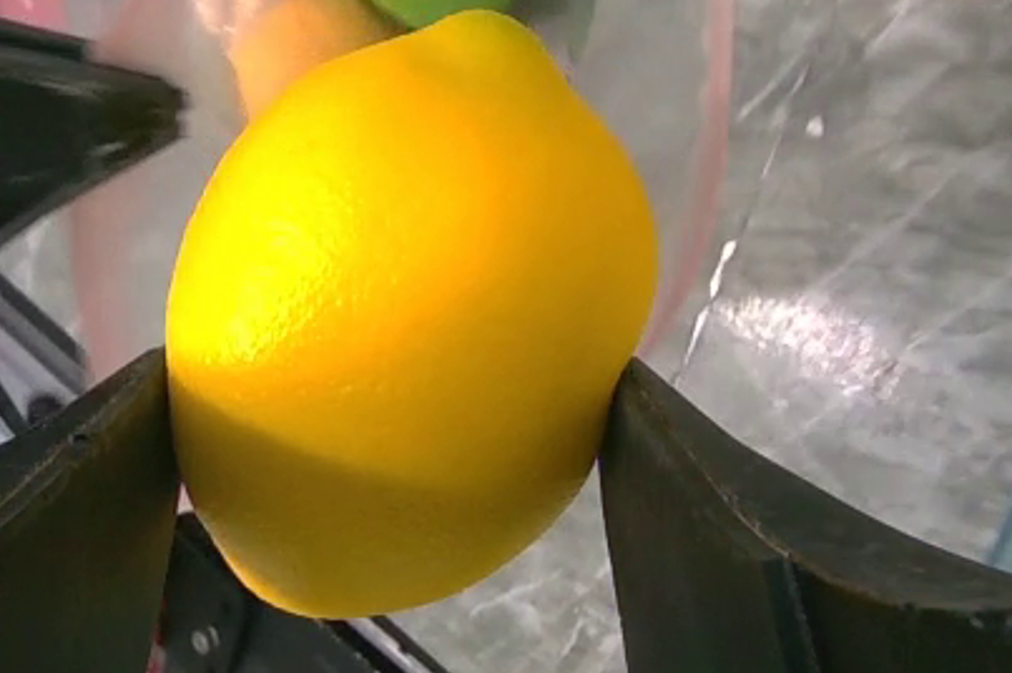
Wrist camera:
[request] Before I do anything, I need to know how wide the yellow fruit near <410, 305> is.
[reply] 2.9 in
